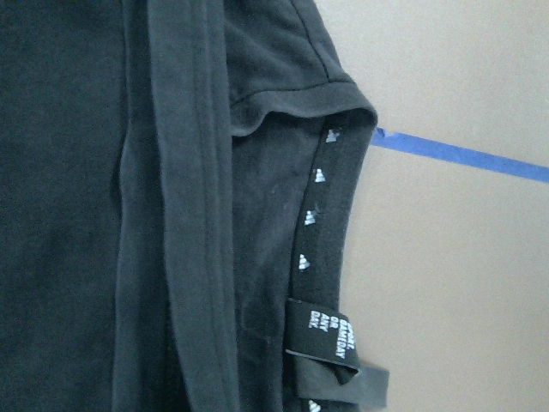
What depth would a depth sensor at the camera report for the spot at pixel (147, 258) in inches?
approximately 5.7 inches
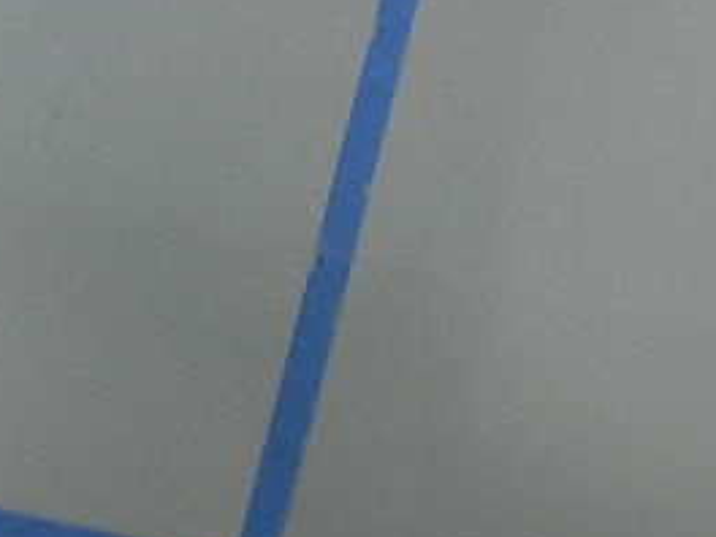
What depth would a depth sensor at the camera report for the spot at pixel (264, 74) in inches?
approximately 13.3 inches
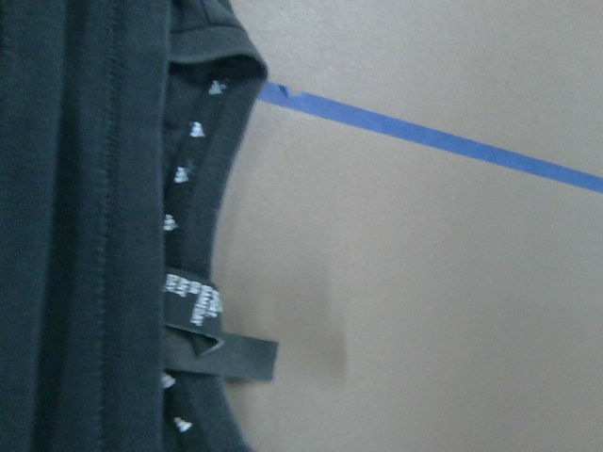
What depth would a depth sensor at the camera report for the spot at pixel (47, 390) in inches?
approximately 5.7 inches
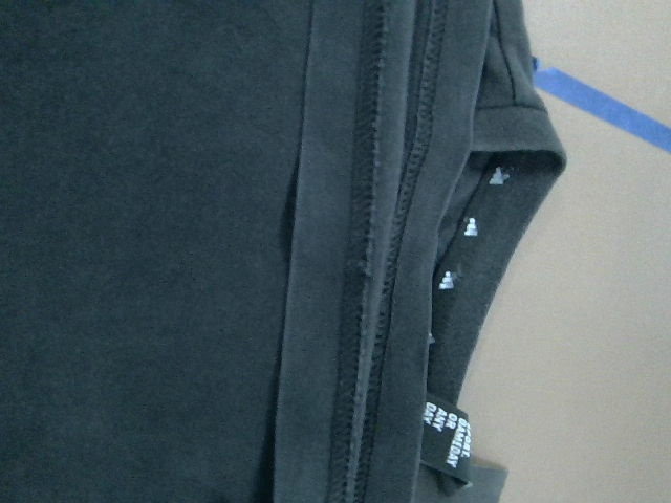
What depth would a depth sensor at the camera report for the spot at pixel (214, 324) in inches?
approximately 5.2 inches
